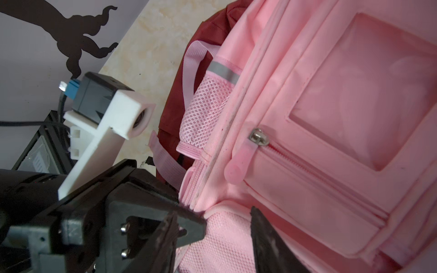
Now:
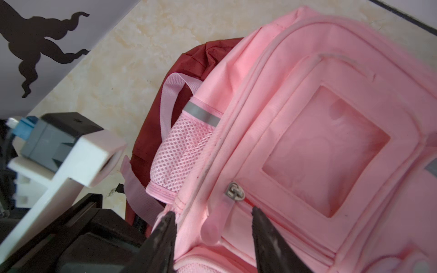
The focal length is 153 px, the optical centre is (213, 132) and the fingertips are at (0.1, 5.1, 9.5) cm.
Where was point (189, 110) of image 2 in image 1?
[212, 69]
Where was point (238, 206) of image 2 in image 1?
[261, 151]
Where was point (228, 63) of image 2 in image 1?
[249, 15]
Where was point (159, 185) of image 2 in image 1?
[187, 143]
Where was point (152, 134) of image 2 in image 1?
[175, 108]
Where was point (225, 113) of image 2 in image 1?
[247, 64]
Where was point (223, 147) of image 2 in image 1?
[246, 96]
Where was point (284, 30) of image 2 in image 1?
out of view
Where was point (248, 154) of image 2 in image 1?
[272, 100]
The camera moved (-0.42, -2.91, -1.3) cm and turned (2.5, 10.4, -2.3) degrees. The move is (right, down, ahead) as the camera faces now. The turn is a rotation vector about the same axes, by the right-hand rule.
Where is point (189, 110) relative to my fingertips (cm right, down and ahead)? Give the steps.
In image 1: (212, 69)
Lens distortion: small
With the camera's turn undone = (212, 69) rotated by (-2.5, -10.4, 2.3) degrees = (187, 75)
Parallax in y = 75 - 110 = -35 px
Pixels from centre = 75 - 132 = -57 px
Depth = (focal length * move down - pixels from centre * move ahead) / parallax = (153 * (-2.91) - (-57) * (-1.3)) / (-35) = (-445.23 - 74.1) / (-35) = -519.33 / (-35) = 14.8 cm
Right of the camera = (x - centre x) * depth / focal length = (189 - 213) * 14.8 / 153 = -2.3 cm
Down from the camera = (y - centre y) * depth / focal length = (110 - 132) * 14.8 / 153 = -2.1 cm
From the fingertips = (right, down, depth) - fingertips = (-2.3, -2.1, 14.8) - (0.1, 5.1, 9.5) = (-2.4, -7.2, 5.3) cm
Is that point where the fingertips would close? no
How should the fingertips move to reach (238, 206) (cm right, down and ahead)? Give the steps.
In image 1: (261, 151)
Lens distortion: small, but non-square pixels can throw off triangulation
Depth ~ 11.3 cm
Right of the camera ~ 1.8 cm
Down from the camera ~ 5.1 cm
From the fingertips = (right, down, depth) - fingertips = (1.8, 5.1, 11.3) - (0.1, 5.1, 9.5) = (1.7, 0.0, 1.8) cm
Is that point where the fingertips would close? no
